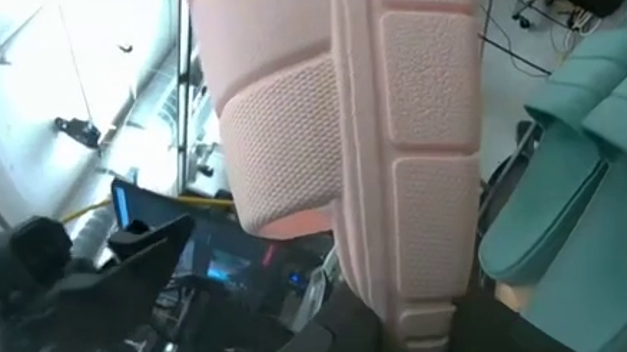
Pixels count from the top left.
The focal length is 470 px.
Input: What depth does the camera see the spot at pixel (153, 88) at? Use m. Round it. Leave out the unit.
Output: 3.84
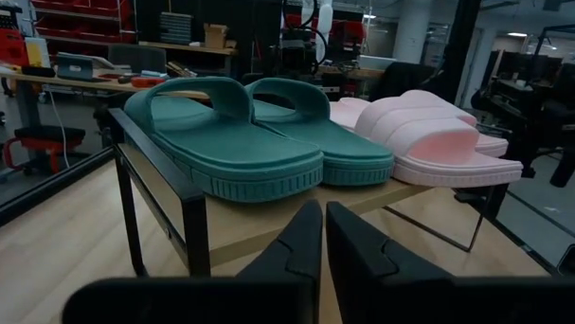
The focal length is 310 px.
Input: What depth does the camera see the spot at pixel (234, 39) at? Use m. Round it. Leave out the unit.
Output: 5.12
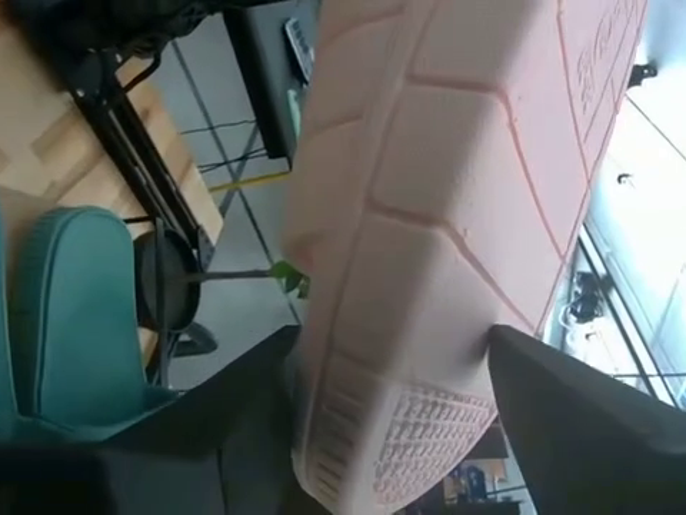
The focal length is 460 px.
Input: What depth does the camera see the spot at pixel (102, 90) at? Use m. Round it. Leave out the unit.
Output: 0.55
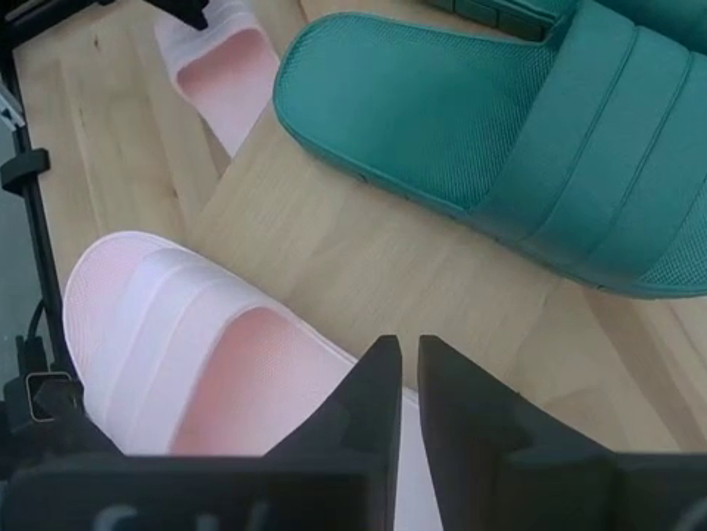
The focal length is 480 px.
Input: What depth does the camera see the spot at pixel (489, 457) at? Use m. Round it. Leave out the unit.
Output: 0.06
